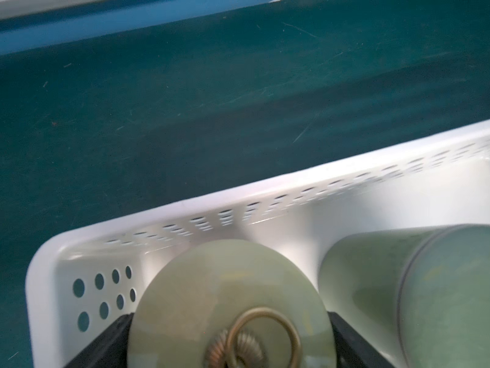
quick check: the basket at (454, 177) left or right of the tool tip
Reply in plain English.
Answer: With the gripper as reference, the basket at (454, 177) sits to the right.
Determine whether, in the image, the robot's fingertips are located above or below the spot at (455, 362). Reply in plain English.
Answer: The robot's fingertips appear above the spot at (455, 362) in the image.
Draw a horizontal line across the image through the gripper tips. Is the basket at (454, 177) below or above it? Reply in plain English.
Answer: The basket at (454, 177) appears above the gripper tips in the image.
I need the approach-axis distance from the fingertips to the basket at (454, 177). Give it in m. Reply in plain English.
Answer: The gripper's remaining advance to be level with the basket at (454, 177) is 0.098 metres.
